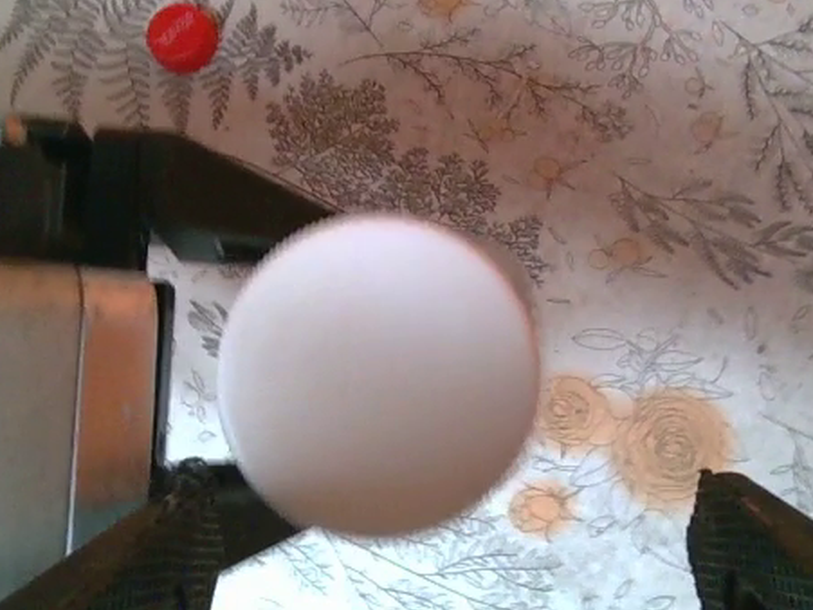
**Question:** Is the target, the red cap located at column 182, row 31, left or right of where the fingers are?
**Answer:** Left.

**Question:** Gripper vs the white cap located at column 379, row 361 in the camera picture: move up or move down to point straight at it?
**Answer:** Up.

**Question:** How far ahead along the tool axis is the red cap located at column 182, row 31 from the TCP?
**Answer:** ~256 millimeters.

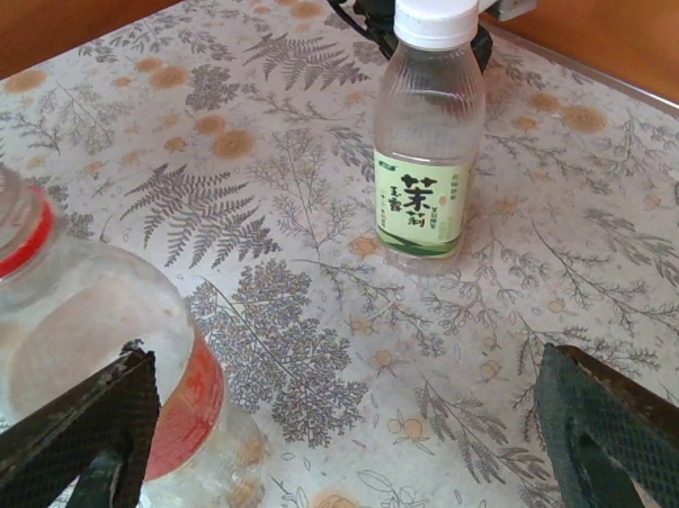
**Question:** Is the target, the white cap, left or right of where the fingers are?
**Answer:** Right.

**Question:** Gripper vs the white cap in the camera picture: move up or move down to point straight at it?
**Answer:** Up.

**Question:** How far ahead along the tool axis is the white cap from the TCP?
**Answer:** ~174 millimeters.

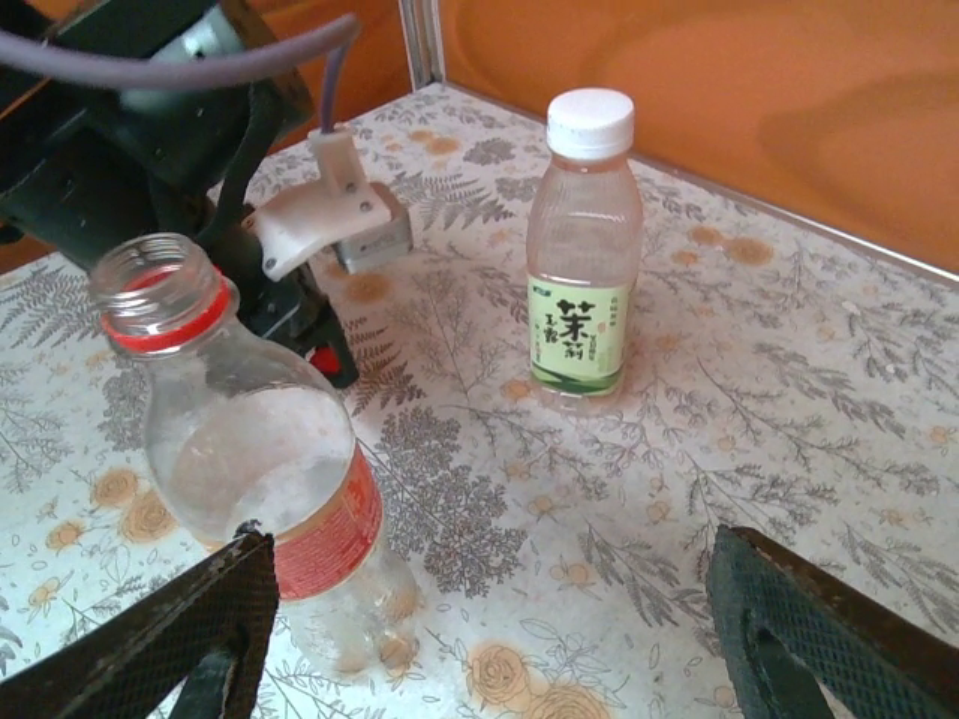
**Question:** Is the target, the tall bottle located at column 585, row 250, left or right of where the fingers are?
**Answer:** Right.

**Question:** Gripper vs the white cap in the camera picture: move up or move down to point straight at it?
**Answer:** Up.

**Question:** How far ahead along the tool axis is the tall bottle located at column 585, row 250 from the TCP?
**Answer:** ~220 millimeters.

